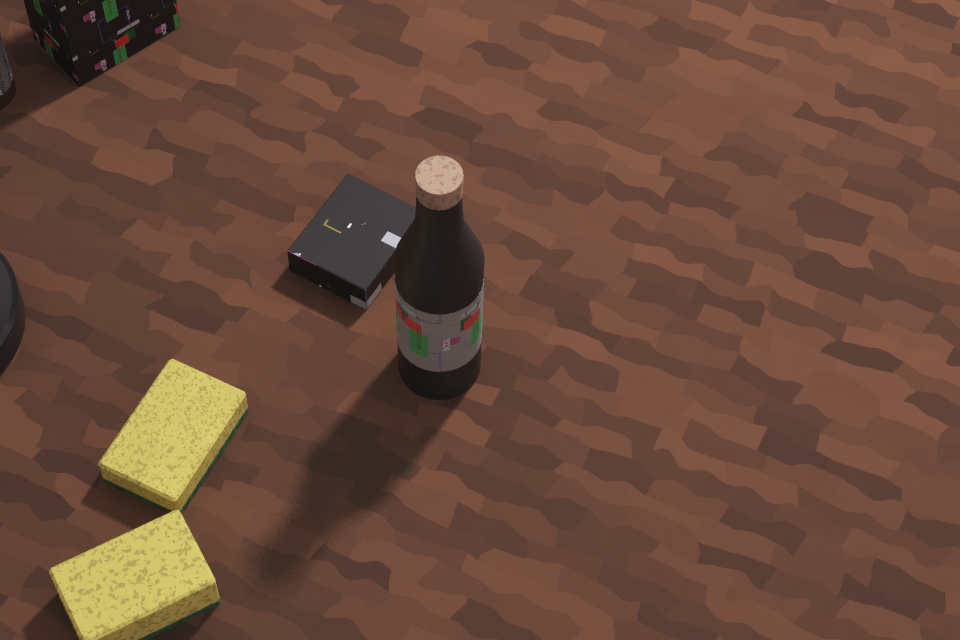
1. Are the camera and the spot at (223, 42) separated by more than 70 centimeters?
yes
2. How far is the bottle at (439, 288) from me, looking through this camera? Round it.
128 centimeters
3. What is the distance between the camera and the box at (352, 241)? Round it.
143 centimeters
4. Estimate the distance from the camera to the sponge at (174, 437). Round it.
135 centimeters
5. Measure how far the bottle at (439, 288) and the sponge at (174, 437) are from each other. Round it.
22 centimeters
